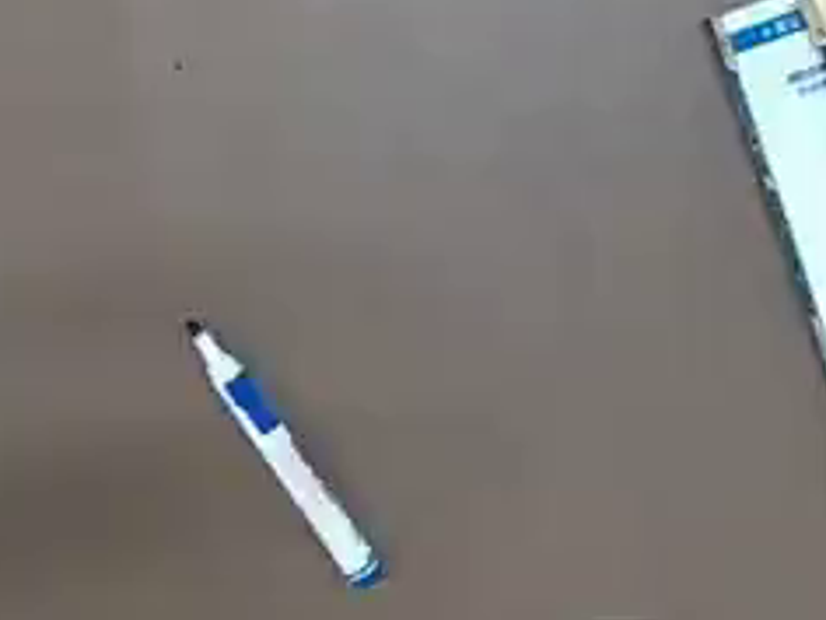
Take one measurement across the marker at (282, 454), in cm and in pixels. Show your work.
Actual size ≈ 13.6 cm
Edges: (192, 324), (372, 583)
Size in the image = √((372 − 192)² + (583 − 324)²) = 315 px
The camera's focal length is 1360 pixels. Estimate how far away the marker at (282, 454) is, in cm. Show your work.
Distance = focal length × actual size / size in the image = 1360 × 13.6 / 315 = 58.7 cm
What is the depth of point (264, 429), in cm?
58.3
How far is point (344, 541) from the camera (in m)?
0.584
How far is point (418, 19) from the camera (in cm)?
58.9
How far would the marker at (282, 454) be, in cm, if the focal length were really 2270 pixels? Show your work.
Distance = focal length × actual size / size in the image = 2270 × 13.6 / 315 = 98.0 cm
